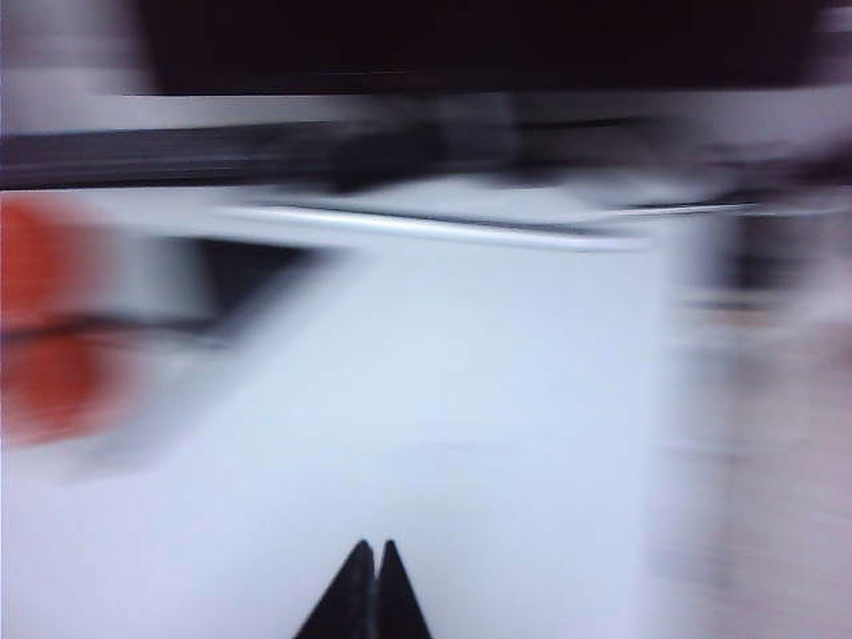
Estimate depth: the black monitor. 46.9cm
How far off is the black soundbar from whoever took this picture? 53.0cm
